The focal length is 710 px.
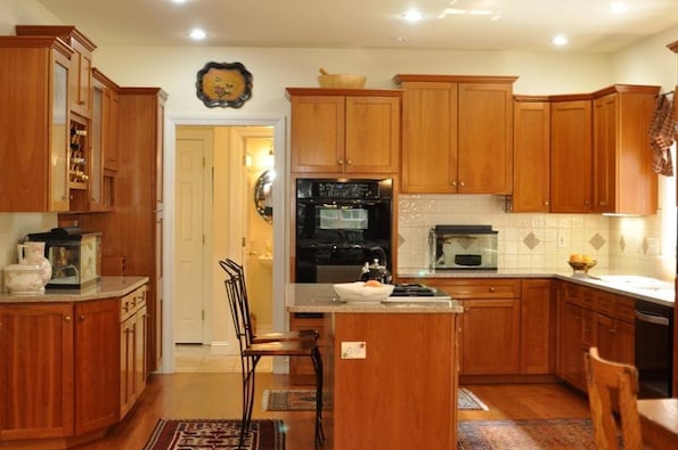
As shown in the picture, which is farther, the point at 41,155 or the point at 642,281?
the point at 642,281

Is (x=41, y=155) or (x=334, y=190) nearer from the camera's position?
(x=41, y=155)

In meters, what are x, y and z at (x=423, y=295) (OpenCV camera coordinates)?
(0.45, 0.38, 3.80)

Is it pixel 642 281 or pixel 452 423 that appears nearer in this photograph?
pixel 452 423

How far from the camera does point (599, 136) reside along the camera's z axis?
5.63 m

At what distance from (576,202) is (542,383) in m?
1.51

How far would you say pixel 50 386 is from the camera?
401 centimetres

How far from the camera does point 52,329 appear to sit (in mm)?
4008

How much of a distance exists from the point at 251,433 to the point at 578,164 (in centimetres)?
338

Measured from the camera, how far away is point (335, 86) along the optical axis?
5.72 m

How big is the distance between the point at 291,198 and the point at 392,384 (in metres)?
2.45

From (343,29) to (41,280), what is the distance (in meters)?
2.81

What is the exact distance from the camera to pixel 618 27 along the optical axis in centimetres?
532

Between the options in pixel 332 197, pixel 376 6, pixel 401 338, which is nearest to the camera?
pixel 401 338

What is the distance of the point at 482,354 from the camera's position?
5.63 meters

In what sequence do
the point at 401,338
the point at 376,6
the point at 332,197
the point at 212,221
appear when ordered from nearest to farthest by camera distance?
the point at 401,338, the point at 376,6, the point at 332,197, the point at 212,221

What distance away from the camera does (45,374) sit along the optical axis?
401cm

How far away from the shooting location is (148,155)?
5693 mm

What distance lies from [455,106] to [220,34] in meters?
1.97

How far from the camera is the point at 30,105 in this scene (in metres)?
4.01

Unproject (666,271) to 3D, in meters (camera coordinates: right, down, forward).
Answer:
(2.43, 0.35, 5.25)

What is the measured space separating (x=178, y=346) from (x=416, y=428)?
4.32 meters

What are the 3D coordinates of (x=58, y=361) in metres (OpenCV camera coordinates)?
(-1.58, 0.77, 4.02)
